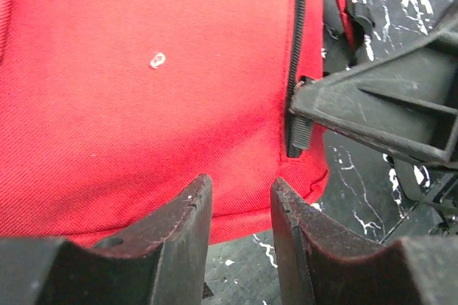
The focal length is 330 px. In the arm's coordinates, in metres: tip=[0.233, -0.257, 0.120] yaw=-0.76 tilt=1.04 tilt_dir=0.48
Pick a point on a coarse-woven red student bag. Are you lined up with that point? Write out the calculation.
Coarse-woven red student bag: at (143, 56)
Going straight down, the gripper lands at: (219, 180)
Error right in the image ≈ -0.039 m
Error up in the image ≈ 0.061 m
Image right, in the arm's axes = (cos(yaw), sin(yaw)) = (cos(-0.76), sin(-0.76)) = (0.725, -0.689)
Image up, in the arm's axes = (-sin(yaw), cos(yaw)) = (0.689, 0.725)
Move = error right * image right + error up * image up = -0.039 * (0.725, -0.689) + 0.061 * (0.689, 0.725) = (0.014, 0.071) m
New position = tip + move = (0.233, -0.257) + (0.014, 0.071) = (0.247, -0.186) m
Distance to move = sqrt(0.014^2 + 0.071^2) = 0.072 m
Lined up (within 0.02 m)? 0.072 >= 0.02, so no
